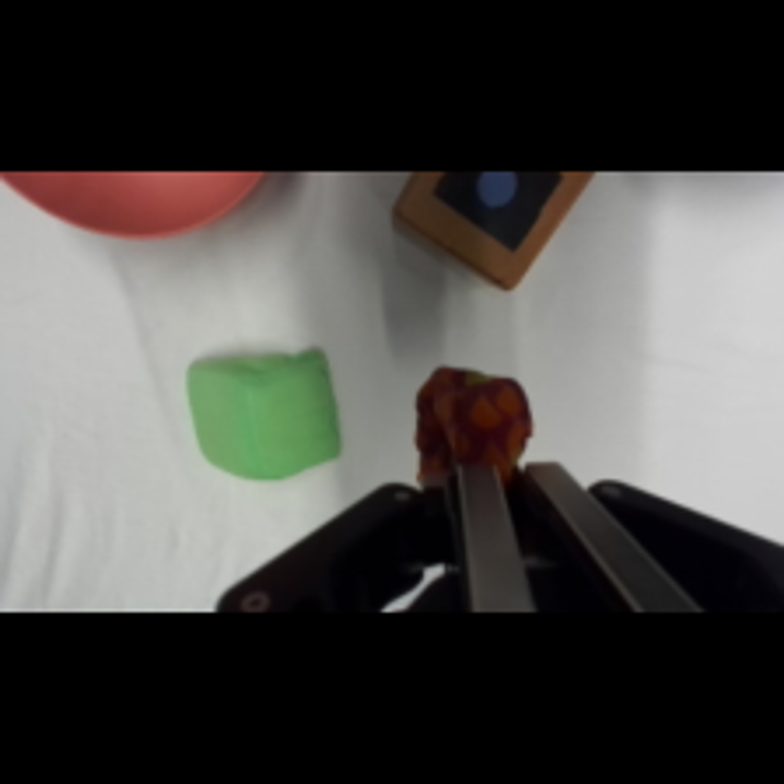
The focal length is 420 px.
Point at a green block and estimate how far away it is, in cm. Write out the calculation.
Location: (271, 418)
Endpoints: (196, 424), (335, 411)
Apparent size = √((335 - 196)² + (424 - 411)²) = 140 px
Real size ≈ 9.8 cm
Depth = focal length × real size / apparent size = 420 × 9.8 / 140 = 29.4 cm
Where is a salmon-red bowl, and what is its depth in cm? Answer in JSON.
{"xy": [131, 204], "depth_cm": 24.8}
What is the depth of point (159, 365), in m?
0.306
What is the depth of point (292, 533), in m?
0.352
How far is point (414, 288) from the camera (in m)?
0.294
